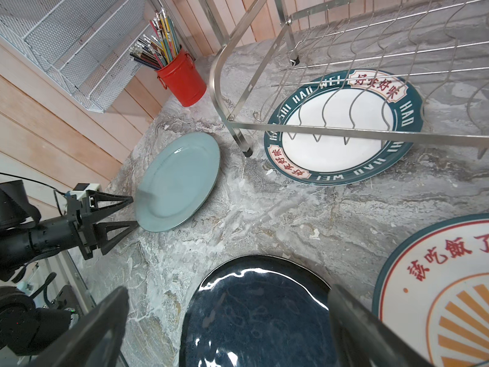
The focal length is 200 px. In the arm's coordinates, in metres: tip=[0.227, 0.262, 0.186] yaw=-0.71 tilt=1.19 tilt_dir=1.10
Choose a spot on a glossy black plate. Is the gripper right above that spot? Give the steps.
Glossy black plate: pixel (256, 317)
Where the gripper would land: (304, 324)
Gap right in the image: about -0.052 m
Gap up in the image: about 0.008 m
Image right, in the arm's axes = (cos(yaw), sin(yaw)) = (cos(-0.71), sin(-0.71)) = (0.758, -0.652)
Image up, in the arm's axes = (-sin(yaw), cos(yaw)) = (0.652, 0.758)
Move = gap right * image right + gap up * image up = -0.052 * (0.758, -0.652) + 0.008 * (0.652, 0.758) = (-0.034, 0.040) m
Goal = tip + move = (0.227, 0.262) + (-0.034, 0.040) = (0.193, 0.302) m
Length of the move = sqrt((-0.034)^2 + 0.040^2) = 0.052 m
Lined up (within 0.02 m)? 0.052 >= 0.02, so no
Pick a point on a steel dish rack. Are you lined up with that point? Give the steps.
Steel dish rack: pixel (444, 42)
Where the gripper would land: (304, 324)
Gap right in the image: about 0.266 m
Gap up in the image: about 0.307 m
Image right, in the arm's axes = (cos(yaw), sin(yaw)) = (cos(-0.71), sin(-0.71)) = (0.758, -0.652)
Image up, in the arm's axes = (-sin(yaw), cos(yaw)) = (0.652, 0.758)
Move = gap right * image right + gap up * image up = 0.266 * (0.758, -0.652) + 0.307 * (0.652, 0.758) = (0.402, 0.059) m
Goal = tip + move = (0.227, 0.262) + (0.402, 0.059) = (0.629, 0.321) m
Length of the move = sqrt(0.402^2 + 0.059^2) = 0.406 m
Lined up (within 0.02 m)? 0.406 >= 0.02, so no
